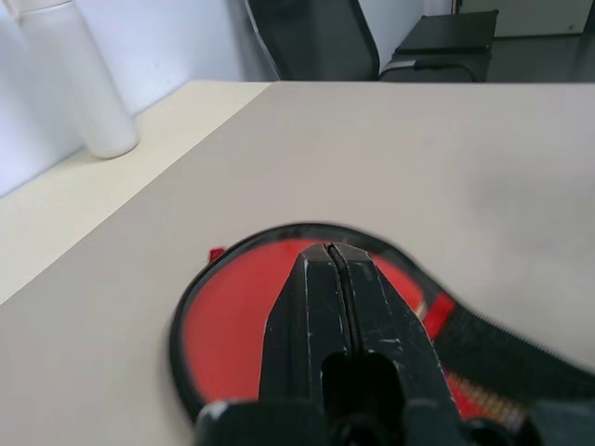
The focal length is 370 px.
Next, the distance between the spot at (x=257, y=93) and the spot at (x=520, y=335). (in m) -> 0.572 metres
Tell me whether the spot at (x=444, y=397) is closer to the camera than the spot at (x=501, y=337). (Y/N) -> Y
How far does the camera sit from the spot at (x=247, y=111)? (in m) -> 0.602 metres
